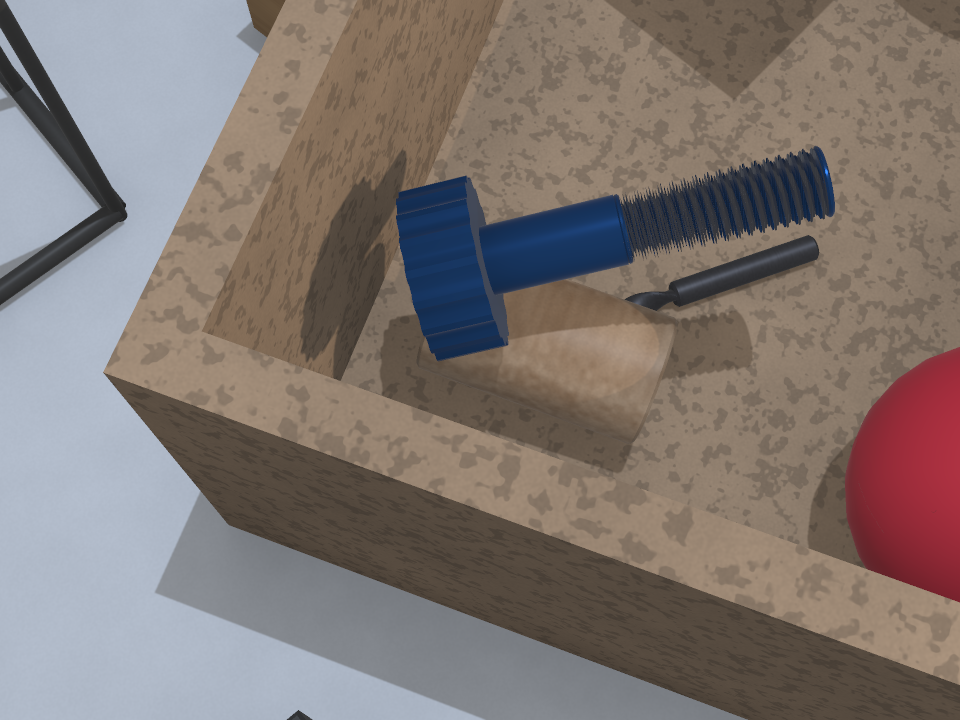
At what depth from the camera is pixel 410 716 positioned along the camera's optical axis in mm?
327

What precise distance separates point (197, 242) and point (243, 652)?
0.13 metres

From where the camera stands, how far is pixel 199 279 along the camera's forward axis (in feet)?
0.77

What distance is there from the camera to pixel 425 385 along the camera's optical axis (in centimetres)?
35.2

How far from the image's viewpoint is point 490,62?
38.4cm

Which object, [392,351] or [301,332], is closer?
[301,332]

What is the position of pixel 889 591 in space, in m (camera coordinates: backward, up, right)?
(-0.217, -0.037, 0.066)

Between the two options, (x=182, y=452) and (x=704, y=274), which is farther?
(x=704, y=274)

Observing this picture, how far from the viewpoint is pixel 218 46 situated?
0.39 meters

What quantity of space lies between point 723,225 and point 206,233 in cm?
11.0

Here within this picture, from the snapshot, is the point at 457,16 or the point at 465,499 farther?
the point at 457,16

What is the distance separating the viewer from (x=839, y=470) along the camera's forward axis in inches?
13.55

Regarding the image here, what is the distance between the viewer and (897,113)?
1.240 feet

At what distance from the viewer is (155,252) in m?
0.37

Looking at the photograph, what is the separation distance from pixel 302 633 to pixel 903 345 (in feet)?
0.56

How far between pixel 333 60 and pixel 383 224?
8.9cm

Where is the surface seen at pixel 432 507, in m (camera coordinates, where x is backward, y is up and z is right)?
(-0.233, -0.025, -0.008)
